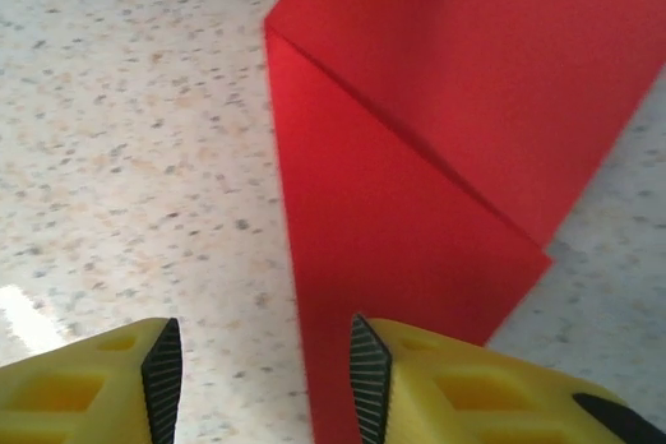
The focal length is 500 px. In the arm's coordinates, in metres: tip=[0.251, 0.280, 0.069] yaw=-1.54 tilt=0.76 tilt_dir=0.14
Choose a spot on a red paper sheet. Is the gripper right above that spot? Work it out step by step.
Red paper sheet: pixel (510, 69)
Going straight down, the gripper lands at: (288, 331)
Gap right in the picture ≈ 0.063 m
Gap up in the picture ≈ 0.068 m
Picture right, in the arm's axes = (cos(yaw), sin(yaw)) = (cos(-1.54), sin(-1.54)) = (0.031, -1.000)
Picture up, in the arm's axes = (-sin(yaw), cos(yaw)) = (1.000, 0.031)
Move = gap right × picture right + gap up × picture up = 0.063 × (0.031, -1.000) + 0.068 × (1.000, 0.031) = (0.070, -0.061) m
New position = tip + move = (0.251, 0.280) + (0.070, -0.061) = (0.321, 0.219) m
Length of the move = √(0.070² + (-0.061)²) = 0.093 m
Lined up (within 0.02 m)? 0.093 ≥ 0.02, so no
